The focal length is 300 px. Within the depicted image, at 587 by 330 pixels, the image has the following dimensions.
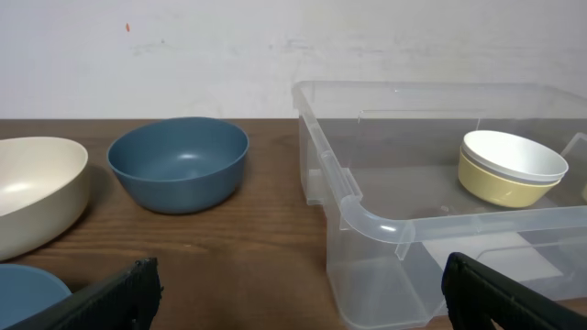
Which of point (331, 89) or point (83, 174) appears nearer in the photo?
point (83, 174)

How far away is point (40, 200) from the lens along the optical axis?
0.265 meters

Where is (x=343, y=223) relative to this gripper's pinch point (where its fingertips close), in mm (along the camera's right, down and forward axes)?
(28, -2, 72)

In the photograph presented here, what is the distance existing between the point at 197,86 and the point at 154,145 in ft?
0.626

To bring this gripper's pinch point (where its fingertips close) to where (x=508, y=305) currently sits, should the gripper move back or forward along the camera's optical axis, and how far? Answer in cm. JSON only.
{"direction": "back", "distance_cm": 2.9}

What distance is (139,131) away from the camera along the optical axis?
390 millimetres

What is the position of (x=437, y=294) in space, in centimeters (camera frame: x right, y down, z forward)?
(10.1, 9.1, 20.8)

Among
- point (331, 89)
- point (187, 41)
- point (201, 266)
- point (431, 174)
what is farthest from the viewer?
point (187, 41)

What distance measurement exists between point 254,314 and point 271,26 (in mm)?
450

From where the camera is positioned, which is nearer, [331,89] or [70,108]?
[331,89]

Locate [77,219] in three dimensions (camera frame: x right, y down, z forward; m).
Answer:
(-0.244, 0.060, 0.331)

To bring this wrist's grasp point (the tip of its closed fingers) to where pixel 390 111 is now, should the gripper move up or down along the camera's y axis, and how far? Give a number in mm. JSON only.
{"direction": "up", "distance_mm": 107}

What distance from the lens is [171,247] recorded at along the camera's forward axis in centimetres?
30.7

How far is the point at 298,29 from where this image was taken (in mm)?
518

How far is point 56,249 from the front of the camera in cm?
29.5

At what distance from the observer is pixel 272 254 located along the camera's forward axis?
30.5cm

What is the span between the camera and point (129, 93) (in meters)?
0.553

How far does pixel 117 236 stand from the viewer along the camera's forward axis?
31.4cm

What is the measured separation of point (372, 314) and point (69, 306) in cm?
20.8

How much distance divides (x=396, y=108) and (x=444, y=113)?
73 mm

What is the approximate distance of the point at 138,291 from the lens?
83 mm

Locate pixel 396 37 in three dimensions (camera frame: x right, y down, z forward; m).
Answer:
(0.184, -0.234, 0.538)

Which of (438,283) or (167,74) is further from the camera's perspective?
(167,74)

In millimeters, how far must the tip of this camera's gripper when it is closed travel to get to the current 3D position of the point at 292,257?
217

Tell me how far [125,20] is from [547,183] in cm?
64.4

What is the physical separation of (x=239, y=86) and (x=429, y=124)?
34.0cm

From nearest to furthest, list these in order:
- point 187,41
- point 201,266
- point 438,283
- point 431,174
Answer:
point 438,283, point 201,266, point 431,174, point 187,41
